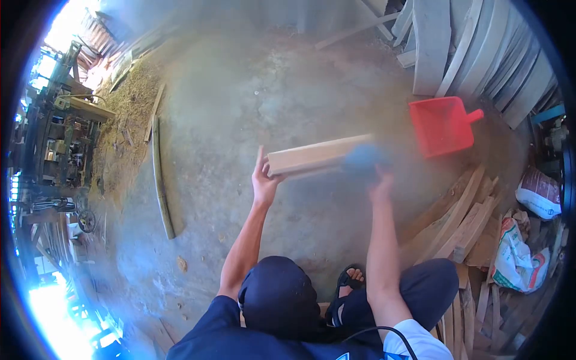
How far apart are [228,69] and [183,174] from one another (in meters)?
0.545

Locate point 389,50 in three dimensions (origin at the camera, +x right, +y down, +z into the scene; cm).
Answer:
(48.9, -66.6, 65.9)

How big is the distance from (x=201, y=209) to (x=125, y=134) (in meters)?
0.727

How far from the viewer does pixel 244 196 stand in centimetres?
70.8

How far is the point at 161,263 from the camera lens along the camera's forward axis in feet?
2.402

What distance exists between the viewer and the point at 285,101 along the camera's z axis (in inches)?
28.16

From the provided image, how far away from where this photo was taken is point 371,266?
0.383m

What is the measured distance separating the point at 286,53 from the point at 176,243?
1.050 m

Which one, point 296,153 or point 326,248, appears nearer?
point 296,153

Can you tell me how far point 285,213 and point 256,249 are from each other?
10.03 inches

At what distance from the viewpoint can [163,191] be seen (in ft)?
2.395

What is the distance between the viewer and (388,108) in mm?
673

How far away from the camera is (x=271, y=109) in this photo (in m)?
0.713

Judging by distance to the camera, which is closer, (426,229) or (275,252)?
(426,229)

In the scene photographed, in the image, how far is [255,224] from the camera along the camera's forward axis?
46.3 centimetres

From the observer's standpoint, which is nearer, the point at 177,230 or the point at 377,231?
the point at 377,231

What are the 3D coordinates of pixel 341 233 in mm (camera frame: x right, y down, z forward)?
(188, 194, 671)

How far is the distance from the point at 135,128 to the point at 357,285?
134.7 cm

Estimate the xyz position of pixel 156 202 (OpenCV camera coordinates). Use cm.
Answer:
(-70.8, 10.3, 76.7)

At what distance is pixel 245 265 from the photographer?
1.347 feet

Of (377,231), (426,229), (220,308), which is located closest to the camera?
(220,308)

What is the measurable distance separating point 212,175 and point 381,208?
646mm

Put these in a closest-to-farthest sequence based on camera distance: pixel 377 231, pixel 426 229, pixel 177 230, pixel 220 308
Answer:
pixel 220 308, pixel 377 231, pixel 426 229, pixel 177 230
